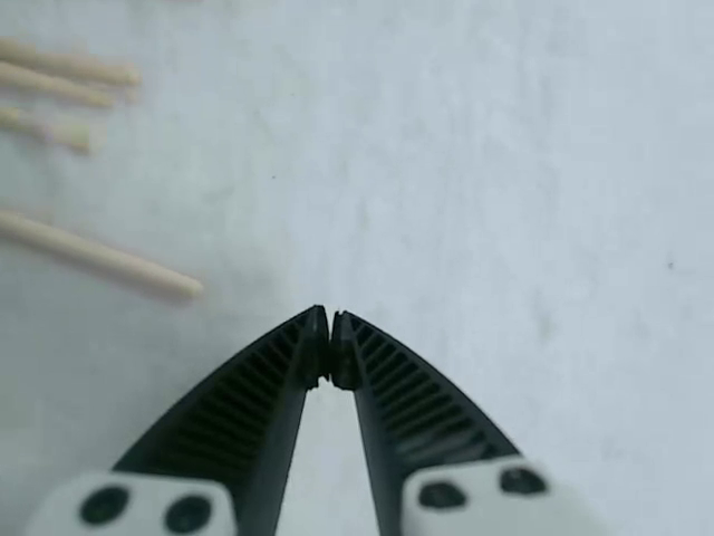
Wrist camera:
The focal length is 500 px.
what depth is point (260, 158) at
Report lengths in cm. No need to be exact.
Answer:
19cm
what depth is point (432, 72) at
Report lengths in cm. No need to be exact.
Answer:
21cm
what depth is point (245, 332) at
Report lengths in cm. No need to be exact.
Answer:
18cm
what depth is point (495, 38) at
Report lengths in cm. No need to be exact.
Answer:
22cm
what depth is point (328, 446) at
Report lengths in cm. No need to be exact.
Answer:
18cm
